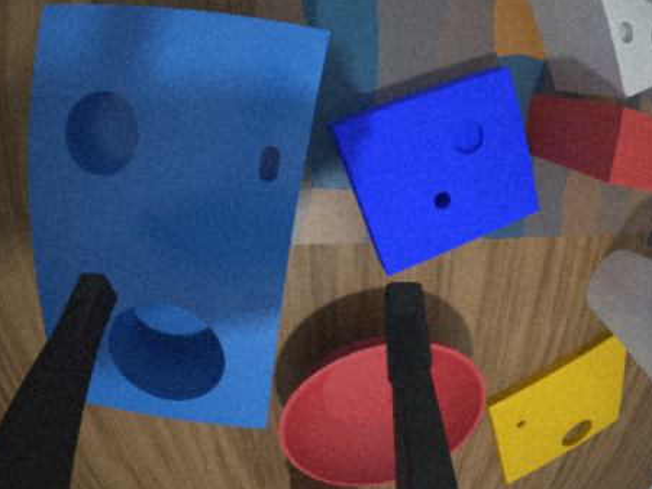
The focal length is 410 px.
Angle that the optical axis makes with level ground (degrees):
67°
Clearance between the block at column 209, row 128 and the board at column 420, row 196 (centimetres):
1.3cm
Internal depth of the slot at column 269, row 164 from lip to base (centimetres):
0.7cm
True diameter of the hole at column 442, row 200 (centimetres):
0.9cm
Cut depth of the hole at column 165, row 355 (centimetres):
3.6cm
